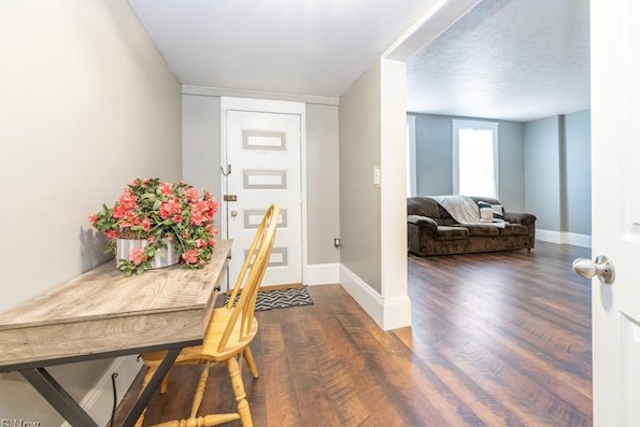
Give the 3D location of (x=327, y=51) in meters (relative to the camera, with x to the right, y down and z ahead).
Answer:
(0.06, -1.25, 2.17)

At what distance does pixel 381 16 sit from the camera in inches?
68.7

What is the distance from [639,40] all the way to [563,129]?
650 centimetres

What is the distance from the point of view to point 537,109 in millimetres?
5009

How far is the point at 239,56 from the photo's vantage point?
7.44 ft

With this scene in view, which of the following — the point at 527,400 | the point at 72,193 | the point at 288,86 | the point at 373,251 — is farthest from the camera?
the point at 288,86

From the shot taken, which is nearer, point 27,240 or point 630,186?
point 630,186

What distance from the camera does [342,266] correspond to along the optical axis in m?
3.25

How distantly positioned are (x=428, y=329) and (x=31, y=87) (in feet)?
8.23

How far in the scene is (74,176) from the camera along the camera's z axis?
3.75 feet

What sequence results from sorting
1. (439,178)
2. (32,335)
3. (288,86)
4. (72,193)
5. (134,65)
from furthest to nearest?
1. (439,178)
2. (288,86)
3. (134,65)
4. (72,193)
5. (32,335)

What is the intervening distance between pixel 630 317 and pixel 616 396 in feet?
0.64

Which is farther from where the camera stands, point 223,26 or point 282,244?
point 282,244

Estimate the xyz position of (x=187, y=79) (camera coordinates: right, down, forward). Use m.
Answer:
(-1.26, -1.28, 2.73)

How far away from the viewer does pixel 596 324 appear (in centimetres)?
70

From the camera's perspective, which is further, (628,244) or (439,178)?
(439,178)

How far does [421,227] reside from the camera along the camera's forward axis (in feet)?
15.1

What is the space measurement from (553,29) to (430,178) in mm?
3312

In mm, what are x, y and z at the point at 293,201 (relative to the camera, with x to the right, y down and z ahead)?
(-297, -137, 3223)

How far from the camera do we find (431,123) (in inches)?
217

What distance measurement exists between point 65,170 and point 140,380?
129 centimetres

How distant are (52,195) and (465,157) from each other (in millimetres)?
6255

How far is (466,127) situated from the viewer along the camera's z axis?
5.72 meters
